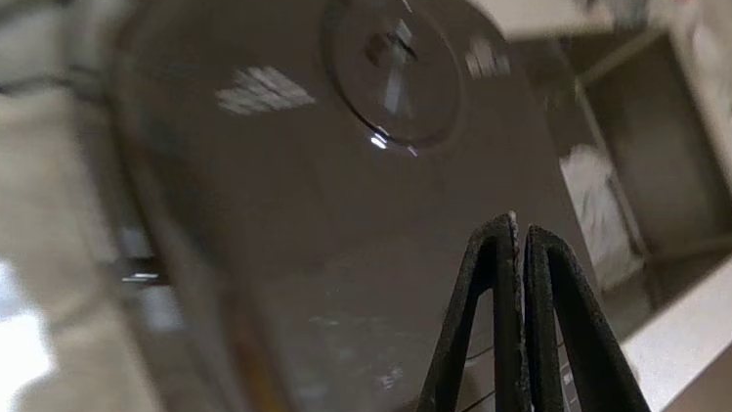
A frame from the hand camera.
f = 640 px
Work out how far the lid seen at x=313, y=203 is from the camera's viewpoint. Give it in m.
~0.307 meters.

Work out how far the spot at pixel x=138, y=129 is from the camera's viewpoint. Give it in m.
~0.306 meters.

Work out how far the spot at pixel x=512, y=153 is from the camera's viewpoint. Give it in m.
~0.375 meters.

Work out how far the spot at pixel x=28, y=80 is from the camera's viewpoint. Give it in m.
~0.465 meters.

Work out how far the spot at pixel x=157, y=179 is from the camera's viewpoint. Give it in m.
~0.302 meters.

